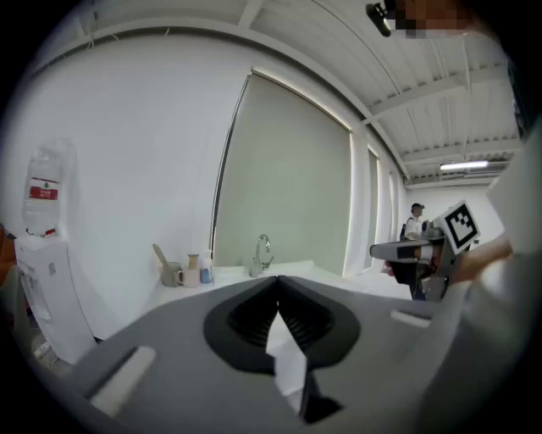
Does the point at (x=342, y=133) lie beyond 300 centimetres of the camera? No
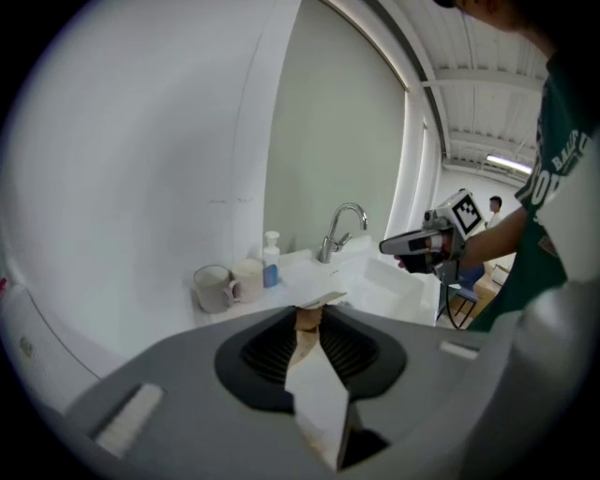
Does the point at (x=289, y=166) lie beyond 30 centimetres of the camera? Yes
